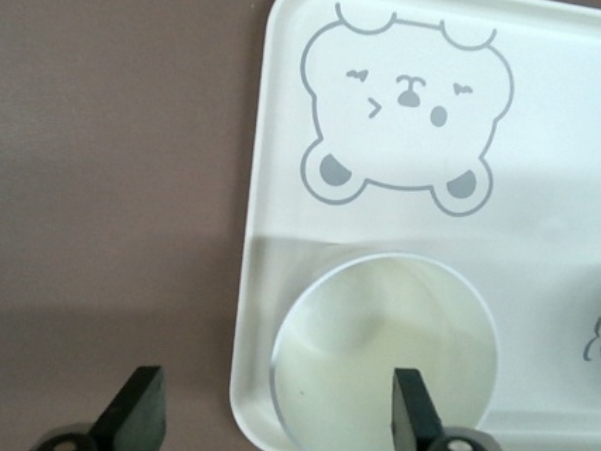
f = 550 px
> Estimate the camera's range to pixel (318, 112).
approximately 24.4 centimeters
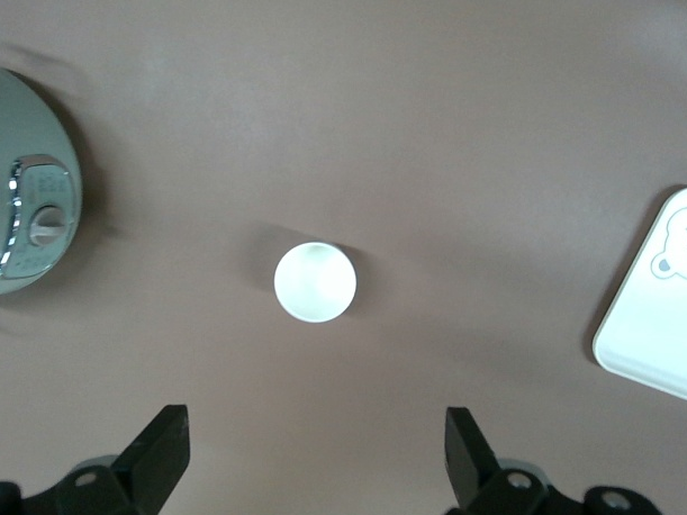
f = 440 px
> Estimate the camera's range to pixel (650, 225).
approximately 47.4 centimeters
